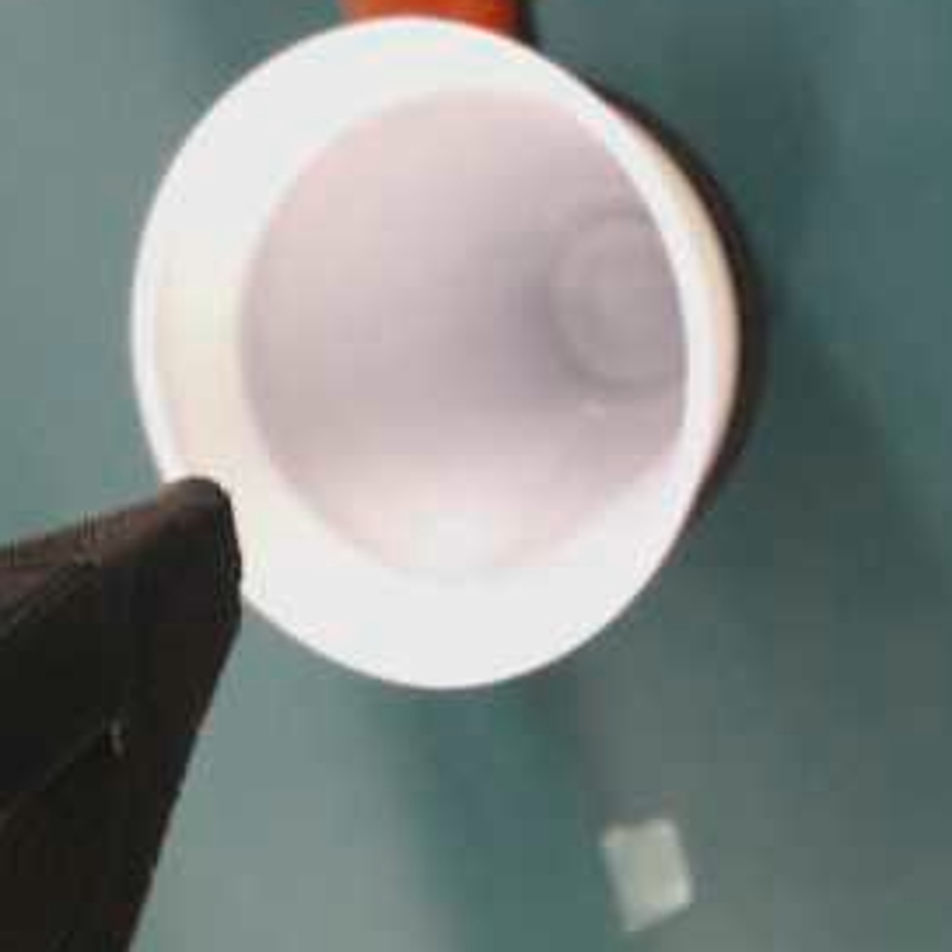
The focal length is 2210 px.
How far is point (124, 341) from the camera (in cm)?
36.3
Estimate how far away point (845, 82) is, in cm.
35.3
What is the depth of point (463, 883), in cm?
37.1
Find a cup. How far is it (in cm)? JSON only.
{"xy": [432, 355], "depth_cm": 32.8}
